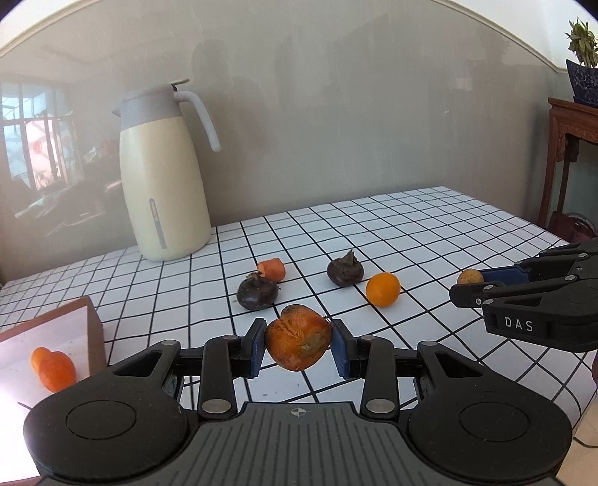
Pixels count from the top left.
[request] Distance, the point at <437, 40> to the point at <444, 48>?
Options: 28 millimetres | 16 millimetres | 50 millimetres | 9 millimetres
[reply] 28 millimetres
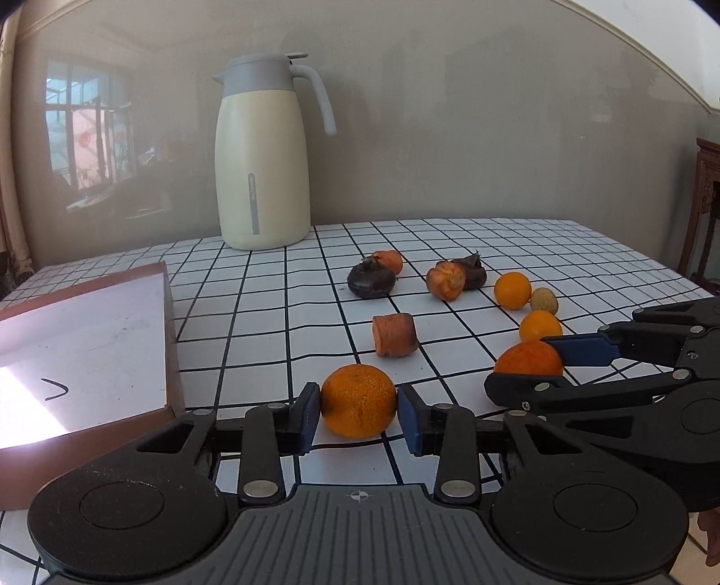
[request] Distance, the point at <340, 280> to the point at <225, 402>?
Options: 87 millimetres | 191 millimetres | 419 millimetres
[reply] 191 millimetres
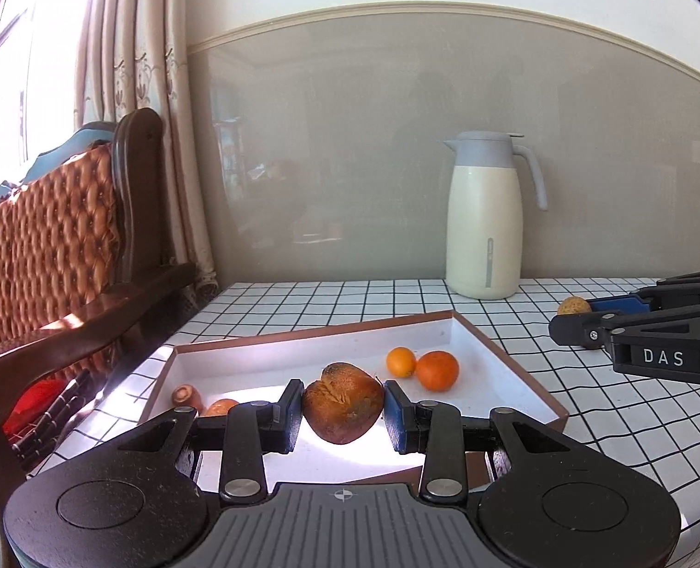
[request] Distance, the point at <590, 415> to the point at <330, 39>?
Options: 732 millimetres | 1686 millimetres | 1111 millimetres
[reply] 732 millimetres
